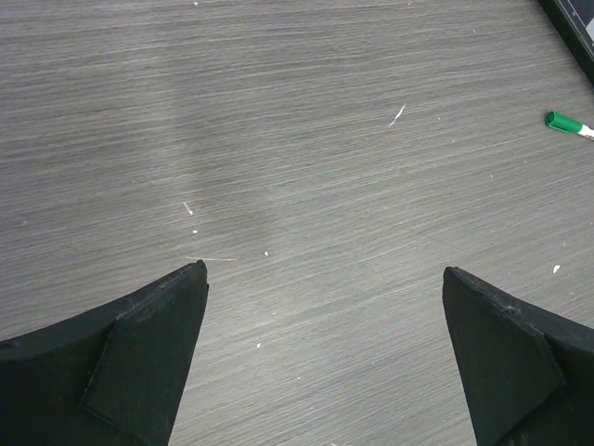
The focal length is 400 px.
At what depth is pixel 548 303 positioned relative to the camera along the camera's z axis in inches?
15.67

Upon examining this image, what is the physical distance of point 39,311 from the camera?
10.91 inches

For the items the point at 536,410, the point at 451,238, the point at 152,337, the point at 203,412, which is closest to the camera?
the point at 536,410

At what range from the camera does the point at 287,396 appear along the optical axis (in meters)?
0.328

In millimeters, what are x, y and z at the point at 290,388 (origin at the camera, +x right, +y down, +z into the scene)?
(-5, 135, 328)

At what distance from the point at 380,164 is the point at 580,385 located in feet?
0.930

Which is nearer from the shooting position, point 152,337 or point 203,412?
point 152,337

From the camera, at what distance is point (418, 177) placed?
13.63 inches

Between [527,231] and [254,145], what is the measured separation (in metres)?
0.282

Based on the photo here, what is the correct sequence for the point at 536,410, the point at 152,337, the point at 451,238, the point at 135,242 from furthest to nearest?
the point at 451,238, the point at 135,242, the point at 152,337, the point at 536,410

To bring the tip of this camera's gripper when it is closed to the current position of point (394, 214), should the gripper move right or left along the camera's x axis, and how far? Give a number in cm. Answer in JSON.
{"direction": "right", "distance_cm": 7.5}

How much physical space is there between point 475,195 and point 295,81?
19.5 centimetres

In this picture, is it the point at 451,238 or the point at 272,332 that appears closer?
the point at 272,332

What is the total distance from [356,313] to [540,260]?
210 mm

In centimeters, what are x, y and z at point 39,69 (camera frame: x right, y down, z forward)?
(-16.3, -9.8, 26.8)

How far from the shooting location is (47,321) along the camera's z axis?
27.9 cm

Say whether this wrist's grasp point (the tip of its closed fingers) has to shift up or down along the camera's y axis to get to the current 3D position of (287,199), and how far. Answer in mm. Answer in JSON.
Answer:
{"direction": "up", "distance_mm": 37}

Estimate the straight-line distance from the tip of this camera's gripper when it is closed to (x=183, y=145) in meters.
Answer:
0.186

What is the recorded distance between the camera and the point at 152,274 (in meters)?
0.294

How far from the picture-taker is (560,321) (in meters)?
0.087

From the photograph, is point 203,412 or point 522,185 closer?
point 203,412

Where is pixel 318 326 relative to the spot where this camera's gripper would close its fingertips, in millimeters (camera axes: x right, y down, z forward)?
(8, 67, 182)

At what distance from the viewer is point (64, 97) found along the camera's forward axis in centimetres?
27.2

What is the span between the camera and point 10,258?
27.1 cm

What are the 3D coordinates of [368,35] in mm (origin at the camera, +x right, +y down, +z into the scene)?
(59, -153, 325)

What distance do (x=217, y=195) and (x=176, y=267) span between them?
2.34 inches

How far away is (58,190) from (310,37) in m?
0.210
